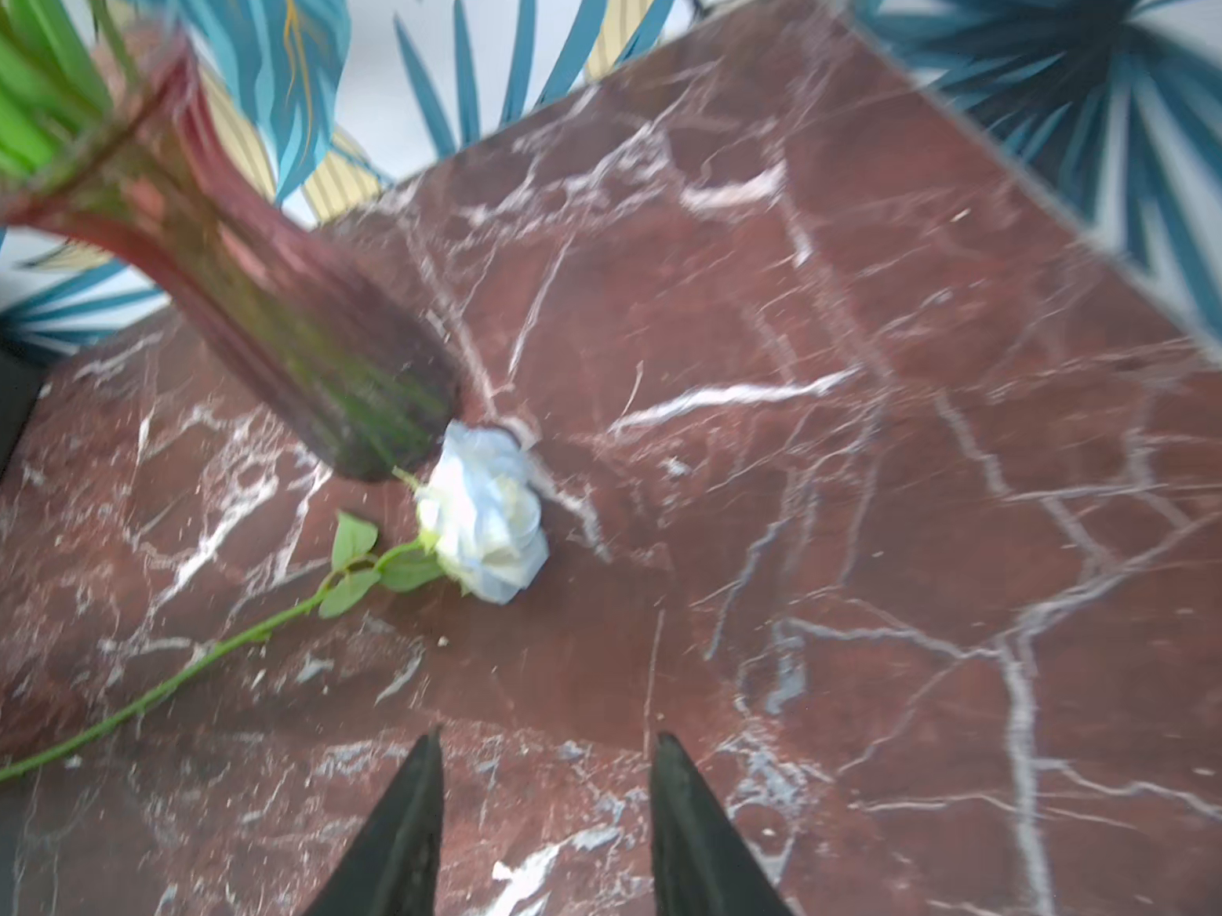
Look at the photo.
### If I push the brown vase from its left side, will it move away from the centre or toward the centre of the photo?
toward the centre

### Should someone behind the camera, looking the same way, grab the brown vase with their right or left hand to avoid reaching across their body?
left

